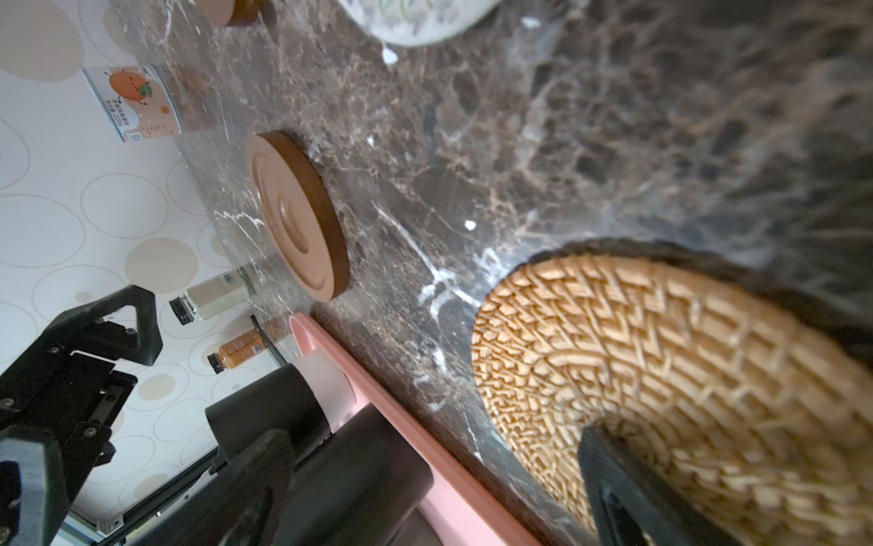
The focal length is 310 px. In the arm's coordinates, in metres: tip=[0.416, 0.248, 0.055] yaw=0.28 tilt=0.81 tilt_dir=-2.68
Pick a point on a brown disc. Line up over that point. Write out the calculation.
Brown disc: pixel (295, 199)
Going straight down, the gripper lands at: (499, 375)
Gap right in the image: about -0.143 m
Gap up in the image: about 0.025 m
Image right, in the arm's axes = (cos(yaw), sin(yaw)) = (cos(0.28), sin(0.28)) = (0.961, 0.276)
Image up, in the arm's axes = (-sin(yaw), cos(yaw)) = (-0.276, 0.961)
Move = gap right * image right + gap up * image up = -0.143 * (0.961, 0.276) + 0.025 * (-0.276, 0.961) = (-0.144, -0.015) m
New position = tip + move = (0.416, 0.248) + (-0.144, -0.015) = (0.272, 0.233) m
Distance to move = sqrt((-0.144)^2 + (-0.015)^2) = 0.145 m
Lined up before moving (within 0.02 m)? 0.145 >= 0.02, so no
